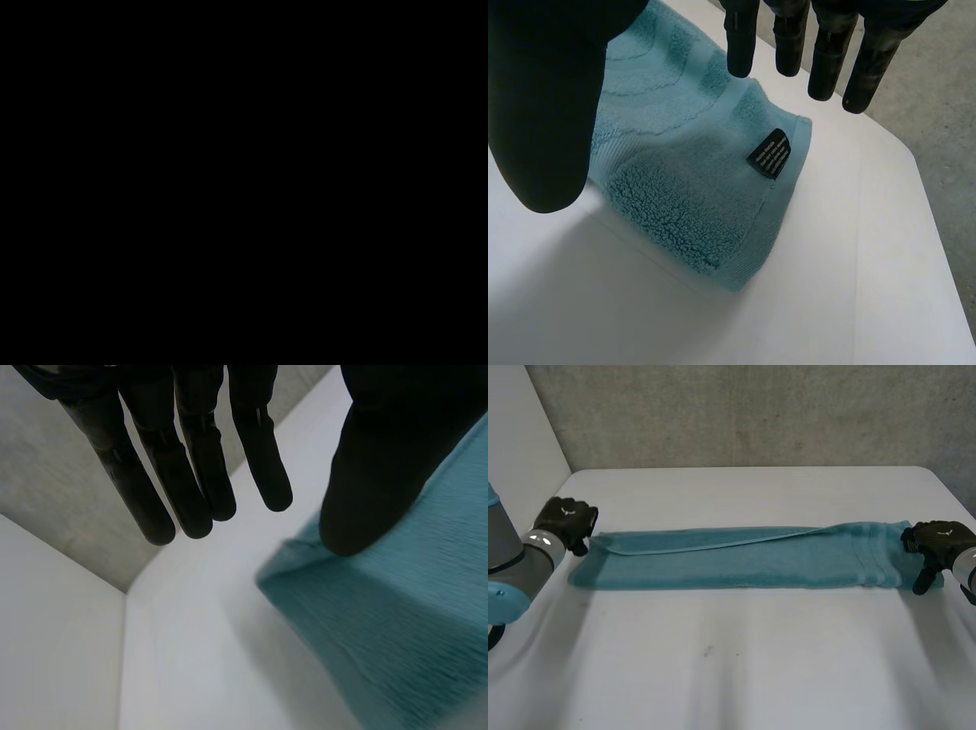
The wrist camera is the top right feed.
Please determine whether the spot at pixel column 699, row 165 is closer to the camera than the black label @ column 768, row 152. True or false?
True.
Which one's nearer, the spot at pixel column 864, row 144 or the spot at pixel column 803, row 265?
the spot at pixel column 803, row 265
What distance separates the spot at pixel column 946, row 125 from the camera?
558 mm, roughly.
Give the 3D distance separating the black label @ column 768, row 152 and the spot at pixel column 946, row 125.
About 501 mm.
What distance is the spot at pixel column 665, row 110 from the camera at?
Around 226 mm.
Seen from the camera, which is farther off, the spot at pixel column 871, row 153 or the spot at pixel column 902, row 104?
The spot at pixel column 902, row 104 is the more distant one.
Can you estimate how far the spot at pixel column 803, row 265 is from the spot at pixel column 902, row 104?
Looks like 499 mm.
